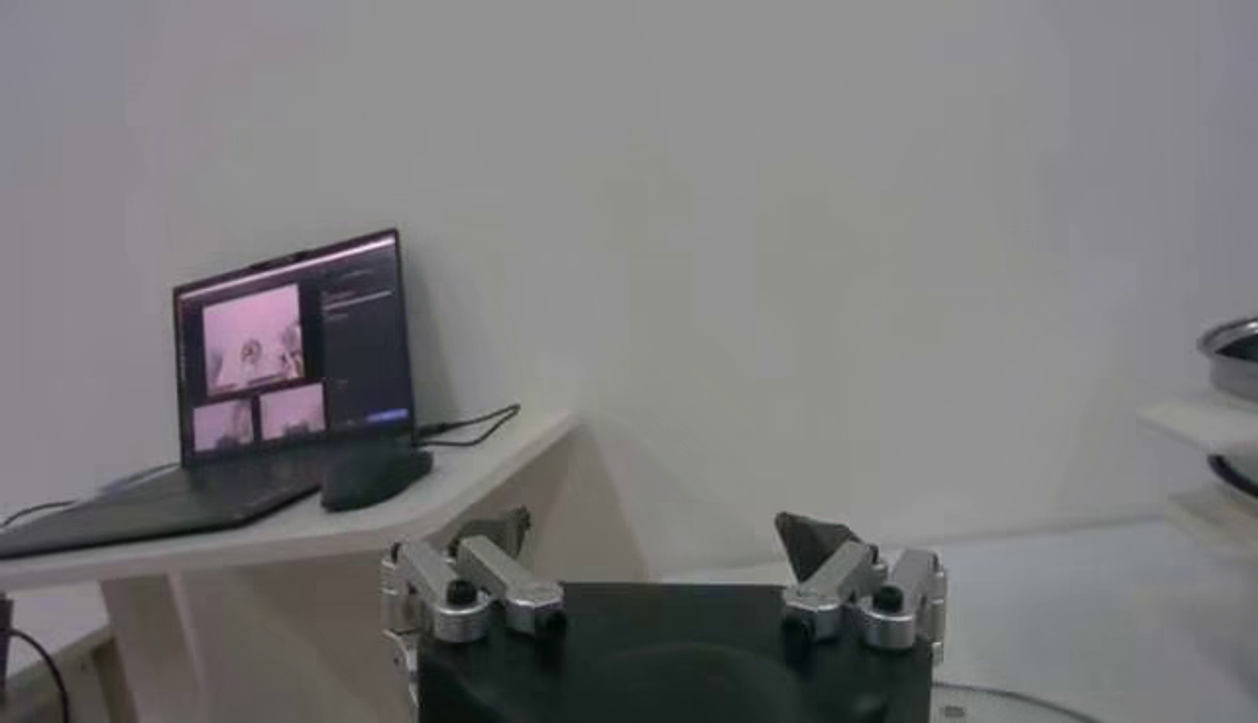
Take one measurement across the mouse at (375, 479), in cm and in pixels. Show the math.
Actual size ≈ 8.7 cm
Edges: (324, 491), (431, 468)
Size in pixels = √((431 - 324)² + (491 - 468)²) = 109 px
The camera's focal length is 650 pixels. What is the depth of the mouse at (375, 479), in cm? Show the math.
Depth = focal length × actual size / size in pixels = 650 × 8.7 / 109 = 51.9 cm
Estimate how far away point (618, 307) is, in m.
0.73
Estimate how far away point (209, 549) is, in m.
0.47
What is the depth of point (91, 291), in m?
0.89
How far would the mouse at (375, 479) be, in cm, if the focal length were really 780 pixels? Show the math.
Depth = focal length × actual size / size in pixels = 780 × 8.7 / 109 = 62.3 cm
